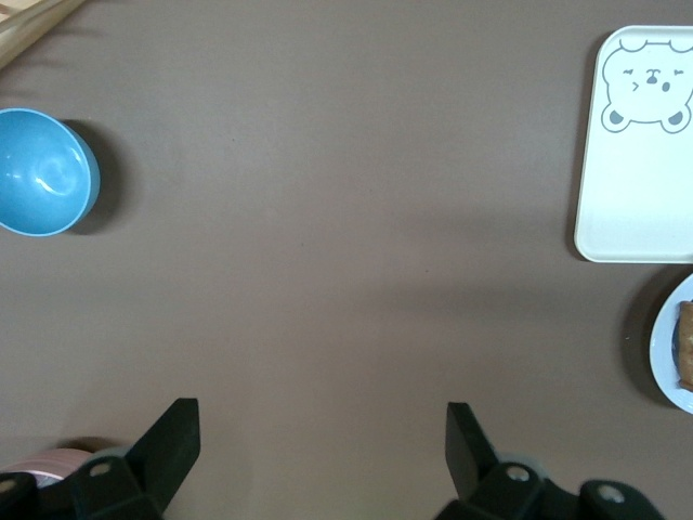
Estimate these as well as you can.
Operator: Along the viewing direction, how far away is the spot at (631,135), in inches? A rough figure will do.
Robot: approx. 19 inches
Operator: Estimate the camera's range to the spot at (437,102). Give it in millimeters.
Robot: approx. 480 millimeters
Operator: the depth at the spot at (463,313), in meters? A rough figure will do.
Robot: approx. 0.53 meters
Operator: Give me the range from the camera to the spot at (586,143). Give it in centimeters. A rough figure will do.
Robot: approx. 49 centimeters
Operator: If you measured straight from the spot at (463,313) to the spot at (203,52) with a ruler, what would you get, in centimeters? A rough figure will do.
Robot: approx. 44 centimeters
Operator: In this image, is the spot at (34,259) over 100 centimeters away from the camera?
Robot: nope
